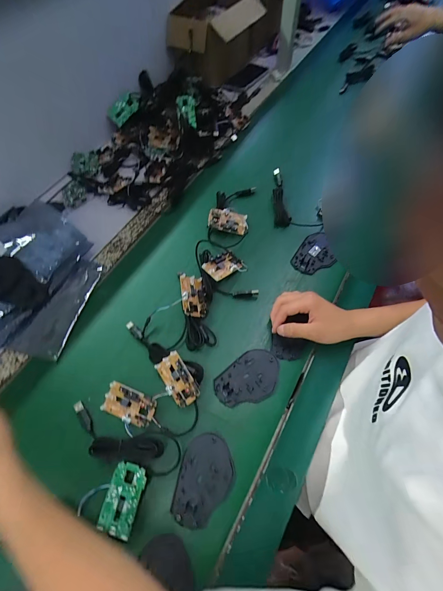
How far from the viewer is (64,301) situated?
53.7 cm

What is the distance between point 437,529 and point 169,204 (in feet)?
2.117

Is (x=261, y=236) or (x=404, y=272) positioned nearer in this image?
(x=261, y=236)

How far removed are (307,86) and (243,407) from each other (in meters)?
0.977

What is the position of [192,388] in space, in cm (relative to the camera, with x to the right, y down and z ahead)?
(-4.4, 14.1, 43.4)

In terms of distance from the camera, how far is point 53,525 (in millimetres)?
285

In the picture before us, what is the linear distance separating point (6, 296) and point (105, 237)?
226 mm

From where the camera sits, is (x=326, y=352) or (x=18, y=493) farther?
(x=326, y=352)

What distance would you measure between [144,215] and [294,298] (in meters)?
0.387

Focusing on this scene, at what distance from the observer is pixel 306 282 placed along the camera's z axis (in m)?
0.545

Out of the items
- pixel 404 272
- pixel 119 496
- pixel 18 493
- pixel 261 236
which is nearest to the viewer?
pixel 18 493

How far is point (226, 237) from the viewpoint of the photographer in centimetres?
58.6

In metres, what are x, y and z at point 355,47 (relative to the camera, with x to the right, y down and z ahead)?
(0.468, -0.867, 1.001)

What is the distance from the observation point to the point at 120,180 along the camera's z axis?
2.258 ft

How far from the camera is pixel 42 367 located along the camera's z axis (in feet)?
1.576

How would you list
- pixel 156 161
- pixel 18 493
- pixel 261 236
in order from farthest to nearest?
pixel 156 161
pixel 261 236
pixel 18 493

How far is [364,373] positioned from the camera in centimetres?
41.2

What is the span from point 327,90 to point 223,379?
0.953 m

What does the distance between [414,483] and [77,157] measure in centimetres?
87.0

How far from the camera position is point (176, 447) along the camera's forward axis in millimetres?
413

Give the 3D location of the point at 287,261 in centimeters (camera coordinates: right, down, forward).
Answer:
(13.2, -6.8, 56.8)

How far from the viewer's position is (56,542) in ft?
0.907

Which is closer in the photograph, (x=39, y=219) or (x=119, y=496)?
(x=119, y=496)
